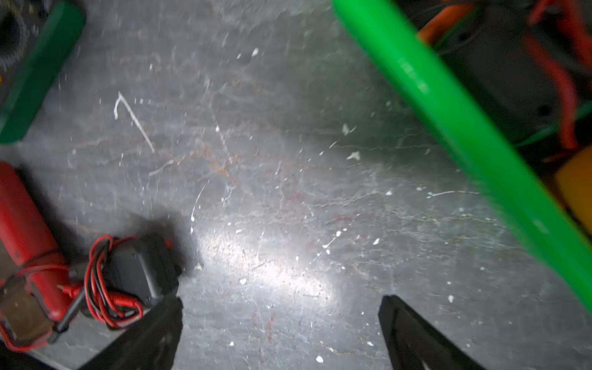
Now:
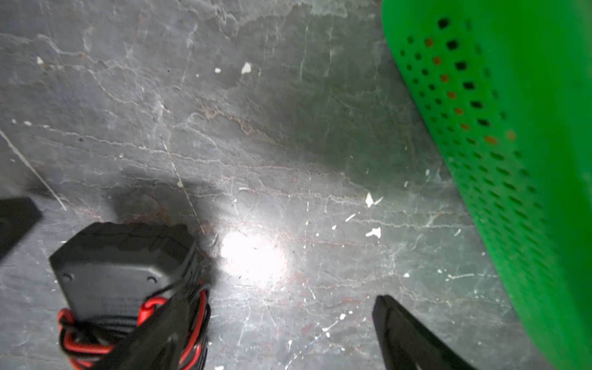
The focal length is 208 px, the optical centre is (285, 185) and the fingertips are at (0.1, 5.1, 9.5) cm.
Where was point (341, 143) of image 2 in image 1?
[318, 89]
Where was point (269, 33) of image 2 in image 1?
[267, 30]
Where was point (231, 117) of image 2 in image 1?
[247, 83]
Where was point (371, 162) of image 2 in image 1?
[343, 100]
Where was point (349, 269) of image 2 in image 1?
[338, 188]
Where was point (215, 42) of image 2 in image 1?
[237, 41]
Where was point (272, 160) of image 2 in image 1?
[273, 106]
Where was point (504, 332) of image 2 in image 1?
[508, 257]
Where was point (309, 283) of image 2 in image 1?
[307, 202]
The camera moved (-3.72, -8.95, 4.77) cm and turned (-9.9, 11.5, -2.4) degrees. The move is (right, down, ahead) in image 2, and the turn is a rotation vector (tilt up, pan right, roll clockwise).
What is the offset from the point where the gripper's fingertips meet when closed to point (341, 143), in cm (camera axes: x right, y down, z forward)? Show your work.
Match in image 1: (318, 89)
Lens distortion: small
With the camera's turn undone = (318, 89) rotated by (9.9, -11.5, 2.4) degrees = (282, 44)
Shift in y = 44 - 143 = -99 px
Pixels from centre = 44 - 185 = -141 px
Depth = (focal length * move down - pixels from centre * move ahead) / shift = (208 * (-8.95) - (-141) * 4.77) / (-99) = (-1861.6 - (-672.57)) / (-99) = -1189.03 / (-99) = 12.0 cm
Right of the camera = (x - centre x) * depth / focal length = (341 - 285) * 12.0 / 208 = 3.2 cm
Down from the camera = (y - centre y) * depth / focal length = (143 - 185) * 12.0 / 208 = -2.4 cm
Offset = (right, down, depth) - fingertips = (3.2, -2.4, 12.0) - (0.1, 5.1, 9.5) = (3.1, -7.5, 2.5) cm
Is that point where the fingertips would close? no
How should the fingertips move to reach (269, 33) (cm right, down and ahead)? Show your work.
Match in image 1: (267, 30)
Lens distortion: small, but non-square pixels can throw off triangulation
Depth by eye: about 11.2 cm
Right of the camera: about -0.8 cm
Down from the camera: about -7.7 cm
Offset = (right, down, depth) - fingertips = (-0.8, -7.7, 11.2) - (0.1, 5.1, 9.5) = (-0.9, -12.8, 1.7) cm
Is that point where the fingertips would close? no
